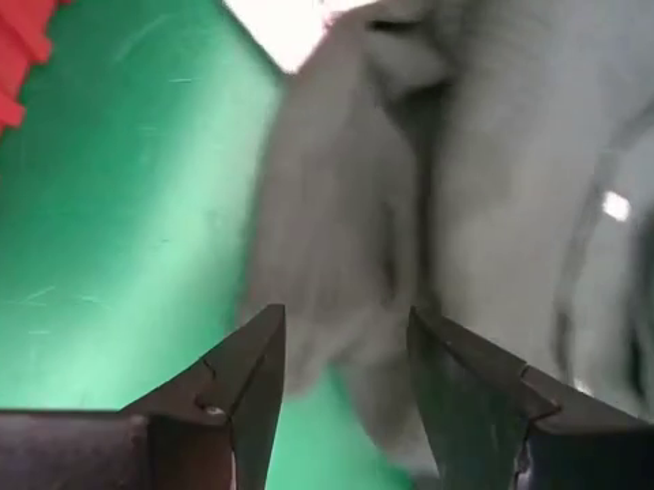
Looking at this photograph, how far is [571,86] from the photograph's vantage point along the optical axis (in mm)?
215

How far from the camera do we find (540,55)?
8.20 inches

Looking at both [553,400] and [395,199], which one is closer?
[553,400]

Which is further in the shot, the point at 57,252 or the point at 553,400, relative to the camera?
the point at 57,252

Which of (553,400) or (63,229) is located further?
(63,229)

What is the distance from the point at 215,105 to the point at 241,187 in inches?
1.66

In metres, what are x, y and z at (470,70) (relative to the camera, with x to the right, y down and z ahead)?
(0.064, -0.079, 0.204)

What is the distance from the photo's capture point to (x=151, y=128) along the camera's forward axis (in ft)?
0.680

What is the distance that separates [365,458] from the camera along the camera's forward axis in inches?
8.87

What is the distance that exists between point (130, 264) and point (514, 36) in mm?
206

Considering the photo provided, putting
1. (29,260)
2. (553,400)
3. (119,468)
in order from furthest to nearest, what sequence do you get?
1. (29,260)
2. (553,400)
3. (119,468)

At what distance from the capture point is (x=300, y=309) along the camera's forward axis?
0.209 m

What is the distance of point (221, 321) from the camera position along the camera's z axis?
212mm

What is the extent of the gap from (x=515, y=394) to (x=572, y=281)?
182mm

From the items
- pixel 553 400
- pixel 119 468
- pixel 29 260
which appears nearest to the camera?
pixel 119 468

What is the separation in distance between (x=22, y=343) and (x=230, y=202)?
11.7 cm

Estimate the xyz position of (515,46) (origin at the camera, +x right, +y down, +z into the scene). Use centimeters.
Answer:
(8.4, -8.9, 20.5)

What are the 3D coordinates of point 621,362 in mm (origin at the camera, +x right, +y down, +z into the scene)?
(150, 60, 235)

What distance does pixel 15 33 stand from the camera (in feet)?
0.549

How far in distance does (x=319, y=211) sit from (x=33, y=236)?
0.441 ft

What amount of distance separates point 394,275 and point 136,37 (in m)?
0.170

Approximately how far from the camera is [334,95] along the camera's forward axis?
211mm

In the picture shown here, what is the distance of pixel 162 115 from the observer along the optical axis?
0.208m
